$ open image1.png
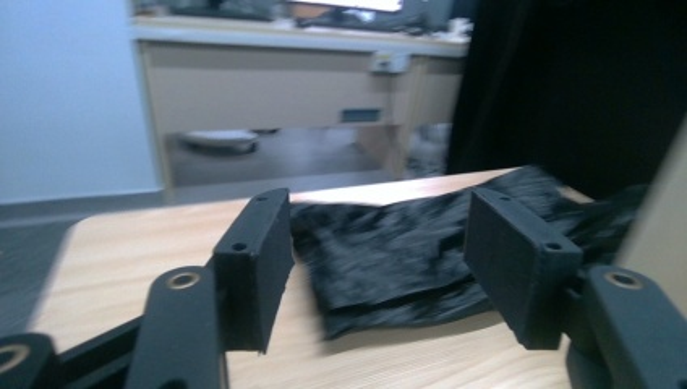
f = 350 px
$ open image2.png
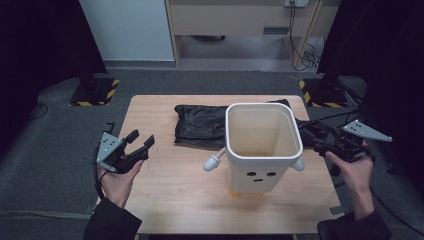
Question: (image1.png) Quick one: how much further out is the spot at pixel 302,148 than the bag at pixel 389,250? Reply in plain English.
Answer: by 6.0 ft

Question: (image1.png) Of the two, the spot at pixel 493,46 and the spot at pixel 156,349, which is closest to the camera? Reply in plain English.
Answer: The spot at pixel 156,349 is nearer the lens.

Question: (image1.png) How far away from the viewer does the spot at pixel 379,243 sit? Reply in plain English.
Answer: It's roughly 1.4 ft from the lens.

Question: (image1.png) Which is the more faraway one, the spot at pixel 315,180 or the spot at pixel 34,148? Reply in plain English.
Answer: The spot at pixel 315,180 is more distant.

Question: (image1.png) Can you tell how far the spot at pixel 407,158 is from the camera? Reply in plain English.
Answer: Approximately 6.4 ft.

